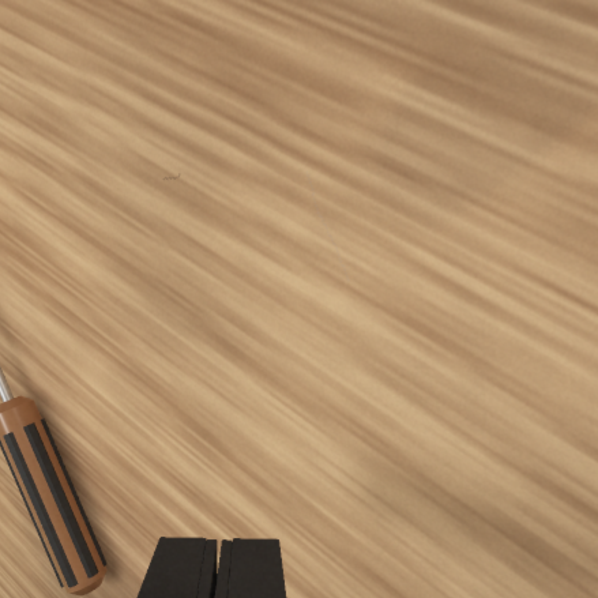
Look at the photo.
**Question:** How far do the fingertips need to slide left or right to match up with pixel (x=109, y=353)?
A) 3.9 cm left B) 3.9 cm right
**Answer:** A) 3.9 cm left

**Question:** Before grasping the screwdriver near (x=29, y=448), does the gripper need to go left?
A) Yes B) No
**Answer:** A) Yes

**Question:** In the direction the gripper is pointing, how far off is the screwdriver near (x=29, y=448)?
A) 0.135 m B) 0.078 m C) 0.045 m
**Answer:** B) 0.078 m

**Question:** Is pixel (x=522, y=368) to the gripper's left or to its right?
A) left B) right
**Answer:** B) right

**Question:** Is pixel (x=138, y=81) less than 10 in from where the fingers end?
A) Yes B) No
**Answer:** A) Yes

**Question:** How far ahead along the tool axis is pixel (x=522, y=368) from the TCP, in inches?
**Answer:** 0.5 in

